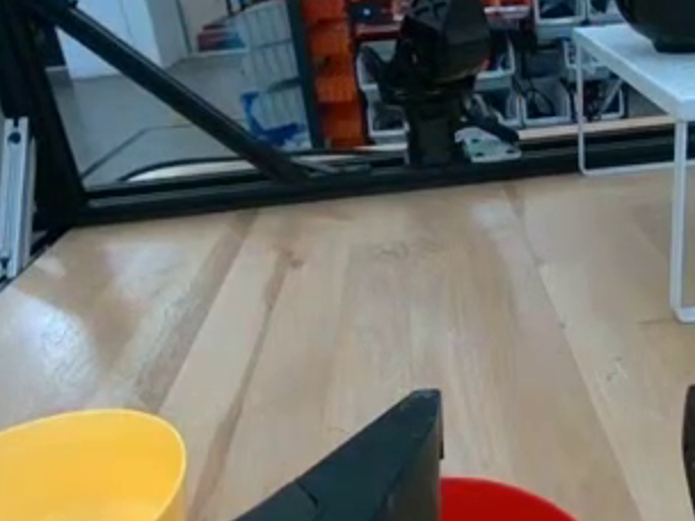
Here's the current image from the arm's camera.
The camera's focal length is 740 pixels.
From the lens, the point at (x=270, y=465) is about 0.37 meters away.
Depth comparison of the point at (x=5, y=53) and the point at (x=355, y=357): the farther is the point at (x=5, y=53).
As far as I can tell, the point at (x=209, y=10) is 5.00 meters from the camera.
A string stretched from the point at (x=355, y=357) to the point at (x=140, y=5) would measure 4.67 meters.
From the viewpoint of this photo, the point at (x=26, y=385) is 0.49 meters away.
